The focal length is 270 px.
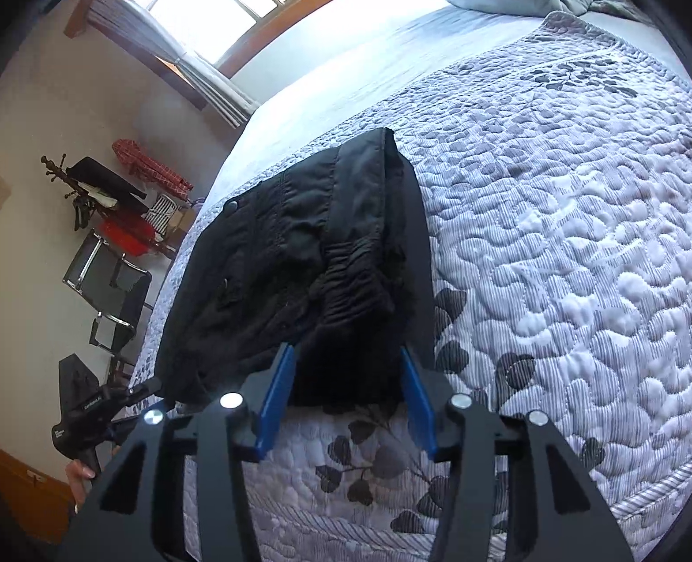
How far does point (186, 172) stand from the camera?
2.16 metres

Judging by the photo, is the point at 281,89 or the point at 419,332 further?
the point at 281,89

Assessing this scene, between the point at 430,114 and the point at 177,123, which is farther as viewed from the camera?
the point at 177,123

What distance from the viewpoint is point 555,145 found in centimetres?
16.5

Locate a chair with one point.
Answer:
[110, 294]

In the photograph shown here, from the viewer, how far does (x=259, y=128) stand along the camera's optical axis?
982mm

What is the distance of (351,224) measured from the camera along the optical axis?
0.482 feet

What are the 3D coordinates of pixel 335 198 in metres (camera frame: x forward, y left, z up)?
(0.161, 0.006, 0.051)

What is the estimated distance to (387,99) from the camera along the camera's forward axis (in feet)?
1.47

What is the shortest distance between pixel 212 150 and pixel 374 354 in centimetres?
251.7

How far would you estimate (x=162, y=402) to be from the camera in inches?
10.80

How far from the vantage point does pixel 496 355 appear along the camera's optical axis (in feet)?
0.44

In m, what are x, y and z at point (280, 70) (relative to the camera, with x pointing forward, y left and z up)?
(1.423, 0.458, 1.465)

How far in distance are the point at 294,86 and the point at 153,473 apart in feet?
4.73

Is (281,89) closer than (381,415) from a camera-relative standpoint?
No

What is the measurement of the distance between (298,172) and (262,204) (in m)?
0.04

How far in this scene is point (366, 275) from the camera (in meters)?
0.12

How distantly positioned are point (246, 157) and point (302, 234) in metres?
0.85
